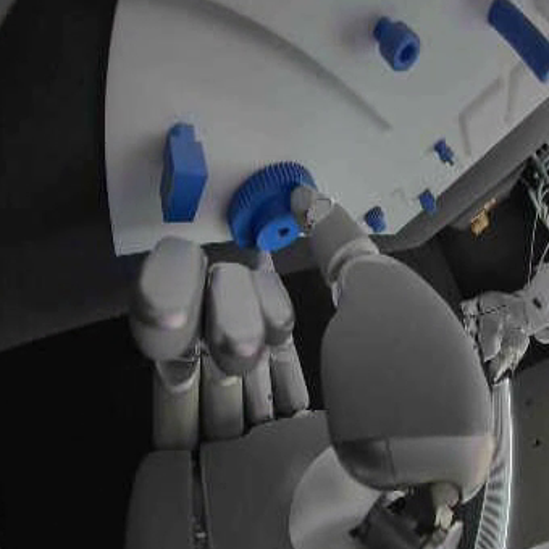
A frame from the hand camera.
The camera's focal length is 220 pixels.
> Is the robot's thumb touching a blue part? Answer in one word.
Yes
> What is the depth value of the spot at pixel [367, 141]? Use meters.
Approximately 0.125 m
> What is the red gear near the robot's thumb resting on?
The gear is blue, on a white surface.
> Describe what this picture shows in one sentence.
A grey robotic hand reaches for a blue gear at the edge of a white surface that holds several other blue parts.
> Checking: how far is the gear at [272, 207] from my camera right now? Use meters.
Approximately 0.121 m
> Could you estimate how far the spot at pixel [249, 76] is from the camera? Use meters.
Approximately 0.071 m
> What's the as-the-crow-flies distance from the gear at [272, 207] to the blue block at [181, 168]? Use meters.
Approximately 0.062 m
